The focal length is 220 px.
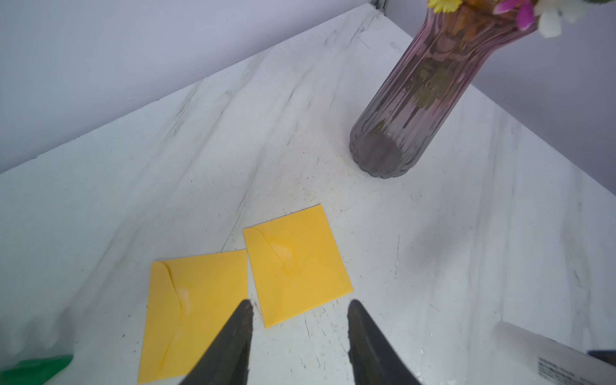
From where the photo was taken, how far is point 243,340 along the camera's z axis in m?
0.081

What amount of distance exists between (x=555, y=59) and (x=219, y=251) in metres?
0.606

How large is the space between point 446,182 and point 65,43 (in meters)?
0.539

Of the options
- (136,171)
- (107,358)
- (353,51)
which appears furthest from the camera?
(353,51)

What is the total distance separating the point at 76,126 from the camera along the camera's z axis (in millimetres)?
327

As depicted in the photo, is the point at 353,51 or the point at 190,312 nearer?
the point at 190,312

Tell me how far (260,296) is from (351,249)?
4.87 inches

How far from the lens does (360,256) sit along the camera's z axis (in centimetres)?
27.9

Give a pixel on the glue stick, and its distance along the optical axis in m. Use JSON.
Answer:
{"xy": [550, 353], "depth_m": 0.143}

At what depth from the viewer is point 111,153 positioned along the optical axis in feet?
1.010

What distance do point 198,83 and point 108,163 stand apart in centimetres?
17.9

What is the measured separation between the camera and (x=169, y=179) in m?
0.300

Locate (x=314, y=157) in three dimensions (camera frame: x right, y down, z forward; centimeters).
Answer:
(1.9, -4.7, 33.2)

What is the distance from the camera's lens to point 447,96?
21.2cm

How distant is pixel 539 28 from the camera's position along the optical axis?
129 millimetres

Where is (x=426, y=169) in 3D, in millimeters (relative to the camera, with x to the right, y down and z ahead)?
(194, -30, 338)

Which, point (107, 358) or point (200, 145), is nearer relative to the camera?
point (107, 358)

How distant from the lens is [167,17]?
30.5cm
